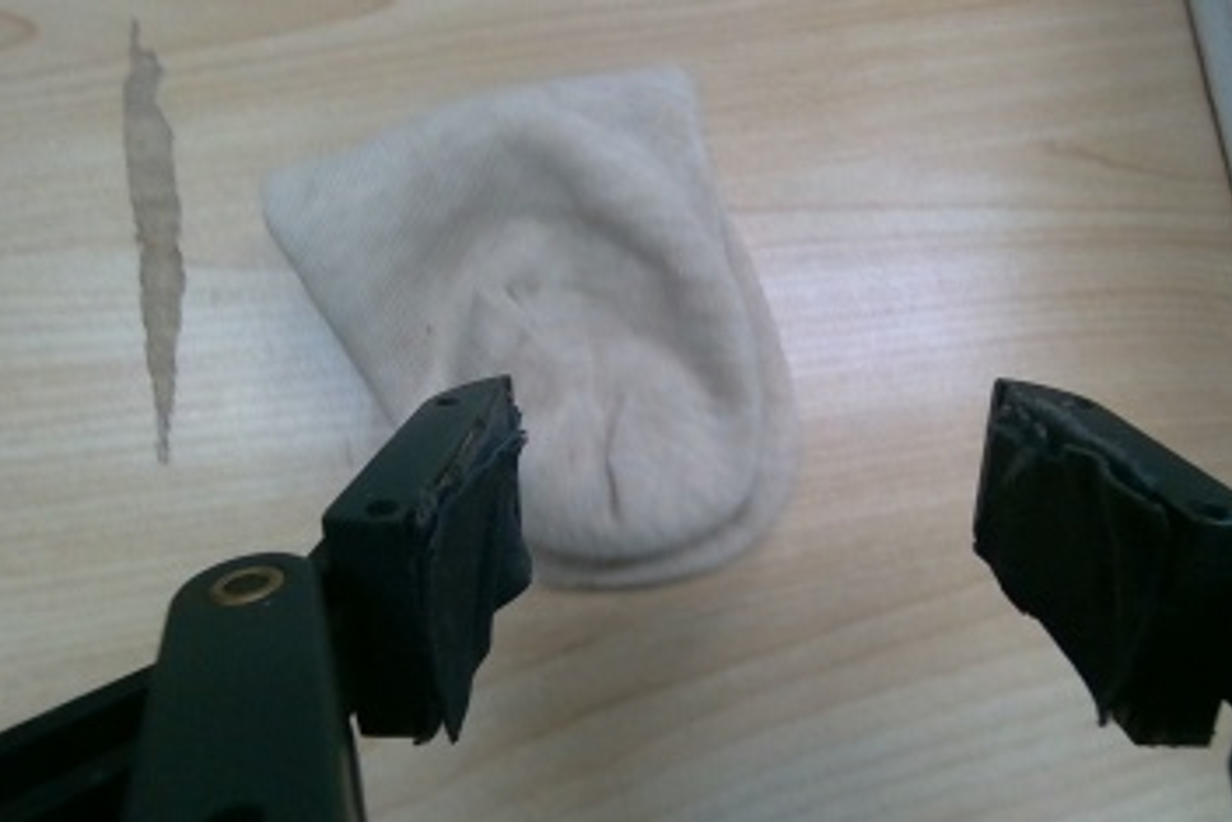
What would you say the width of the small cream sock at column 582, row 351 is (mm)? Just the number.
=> 85
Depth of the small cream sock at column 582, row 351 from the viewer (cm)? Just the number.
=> 16.4
